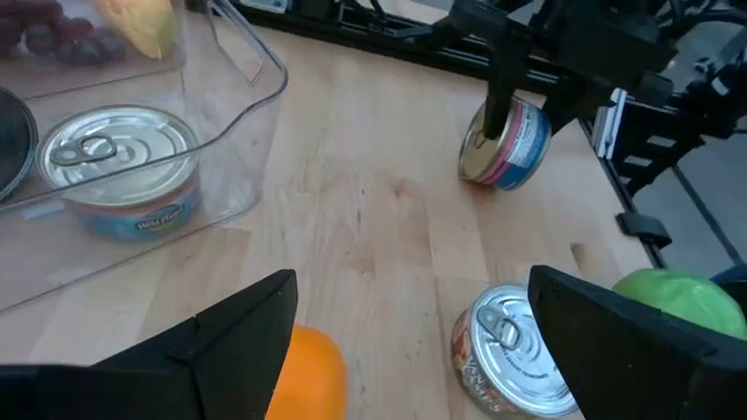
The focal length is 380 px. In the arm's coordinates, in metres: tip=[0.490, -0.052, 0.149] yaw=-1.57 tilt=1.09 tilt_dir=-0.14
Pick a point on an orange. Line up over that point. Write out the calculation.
Orange: at (312, 376)
Spot straight below the gripper: (346, 381)
Gap right in the image ≈ -0.017 m
Gap up in the image ≈ -0.003 m
Image right, in the arm's axes = (cos(yaw), sin(yaw)) = (cos(-1.57), sin(-1.57)) = (0.001, -1.000)
Image up, in the arm's axes = (-sin(yaw), cos(yaw)) = (1.000, 0.001)
Move = gap right × image right + gap up × image up = -0.017 × (0.001, -1.000) + (-0.003) × (1.000, 0.001) = (-0.003, 0.017) m
Goal = tip + move = (0.490, -0.052) + (-0.003, 0.017) = (0.487, -0.035) m
Length of the move = √((-0.003)² + 0.017²) = 0.017 m
Lined up already (within 0.02 m)? 0.017 < 0.02, so yes
